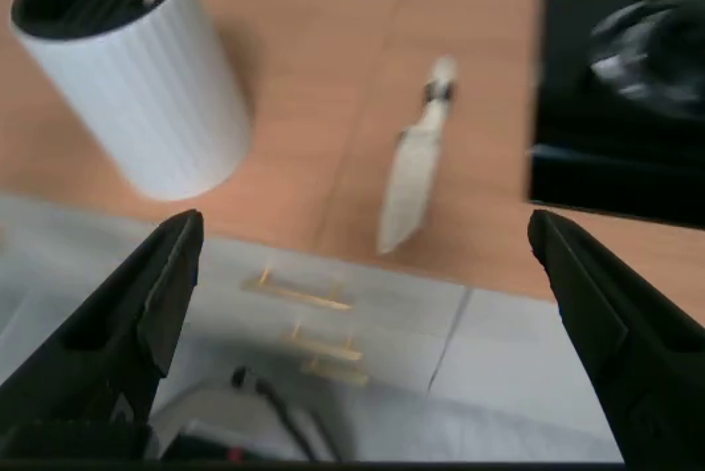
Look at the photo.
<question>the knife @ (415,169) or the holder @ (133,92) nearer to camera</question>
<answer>The holder, I think.</answer>
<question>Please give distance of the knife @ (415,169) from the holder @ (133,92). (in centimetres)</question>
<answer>They're about 27.5 centimetres apart.</answer>
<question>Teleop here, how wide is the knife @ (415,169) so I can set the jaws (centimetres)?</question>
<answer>My estimate is 4.7 centimetres.</answer>
